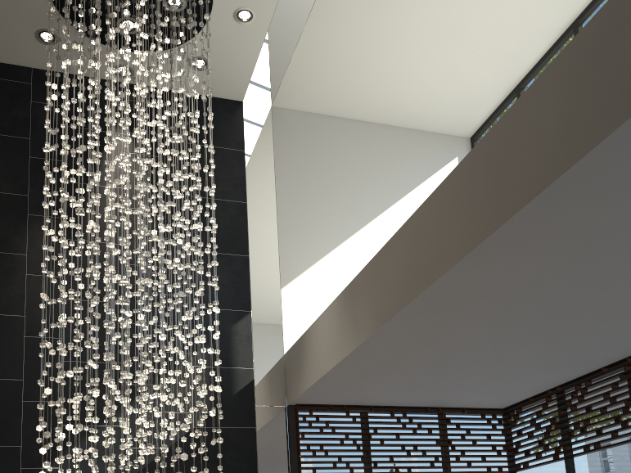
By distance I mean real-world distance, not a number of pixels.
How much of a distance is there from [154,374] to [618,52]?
4486mm

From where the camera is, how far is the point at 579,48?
307cm

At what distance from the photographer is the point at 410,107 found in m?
7.92

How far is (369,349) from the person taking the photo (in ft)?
16.3

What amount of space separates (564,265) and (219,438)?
2.61m

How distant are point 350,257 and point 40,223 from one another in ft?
9.55

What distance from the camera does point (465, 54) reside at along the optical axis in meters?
7.28

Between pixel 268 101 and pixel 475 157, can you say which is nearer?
pixel 475 157

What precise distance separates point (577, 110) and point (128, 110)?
3296mm

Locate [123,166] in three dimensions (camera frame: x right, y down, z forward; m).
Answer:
(-1.50, -0.52, 5.86)

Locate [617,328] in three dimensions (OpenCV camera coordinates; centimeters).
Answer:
(207, 62, 485)

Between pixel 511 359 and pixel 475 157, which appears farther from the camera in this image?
pixel 511 359

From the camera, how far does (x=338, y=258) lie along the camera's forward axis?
23.7ft

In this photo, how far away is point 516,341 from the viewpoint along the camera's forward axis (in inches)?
196

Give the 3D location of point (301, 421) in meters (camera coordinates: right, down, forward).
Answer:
(-0.12, 1.64, 6.20)

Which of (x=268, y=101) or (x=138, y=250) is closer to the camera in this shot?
(x=138, y=250)

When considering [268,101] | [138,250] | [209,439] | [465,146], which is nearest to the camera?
[138,250]

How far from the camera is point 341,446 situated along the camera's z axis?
6264 millimetres

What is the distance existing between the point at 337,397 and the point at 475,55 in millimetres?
3485

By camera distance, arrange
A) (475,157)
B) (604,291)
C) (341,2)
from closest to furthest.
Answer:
(475,157) → (604,291) → (341,2)

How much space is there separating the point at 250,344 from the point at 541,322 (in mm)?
2816

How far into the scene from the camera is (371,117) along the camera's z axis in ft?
26.3

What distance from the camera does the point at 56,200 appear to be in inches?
257
